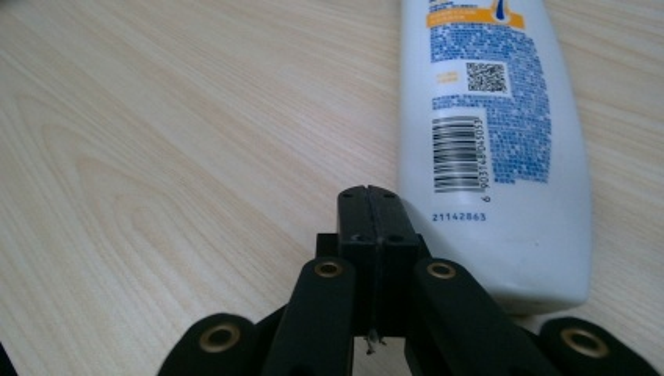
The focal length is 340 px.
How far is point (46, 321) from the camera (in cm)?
14.1
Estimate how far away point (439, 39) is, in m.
0.13
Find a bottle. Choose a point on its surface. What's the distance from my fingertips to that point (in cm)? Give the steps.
Where the fingertips would meet: at (358, 207), depth ≈ 11.2 cm
Bottle: at (494, 177), depth ≈ 10.6 cm
Forward = object depth - fingertip depth = 10.6 - 11.2 = -0.6 cm
Right of the fingertips ≈ 4.2 cm
Down from the fingertips ≈ -1.0 cm
Distance = √(forward² + right² + down²) = √((-0.6)² + 4.2² + (-1.0)²) = 4.4 cm
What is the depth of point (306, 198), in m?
0.14
